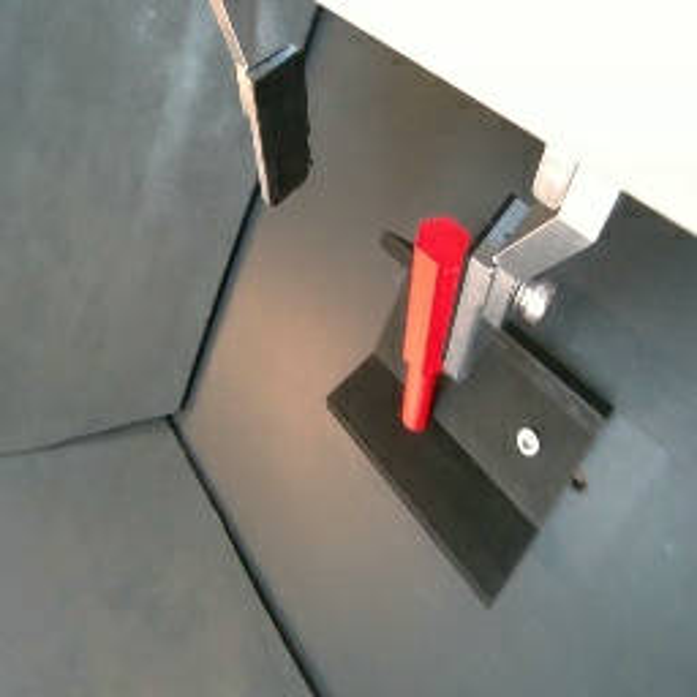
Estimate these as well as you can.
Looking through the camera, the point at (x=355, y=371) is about two hundred sixty-two millimetres away.
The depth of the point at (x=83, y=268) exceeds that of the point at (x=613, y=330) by one hundred fifty millimetres.
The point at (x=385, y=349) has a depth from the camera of two hundred sixty-five millimetres.
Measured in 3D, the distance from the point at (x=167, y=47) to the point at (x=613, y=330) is three hundred eighteen millimetres.
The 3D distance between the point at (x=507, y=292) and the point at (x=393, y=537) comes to one hundred ninety-six millimetres.
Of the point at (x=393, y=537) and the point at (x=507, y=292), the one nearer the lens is the point at (x=507, y=292).
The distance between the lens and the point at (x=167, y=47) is three hundred five millimetres.
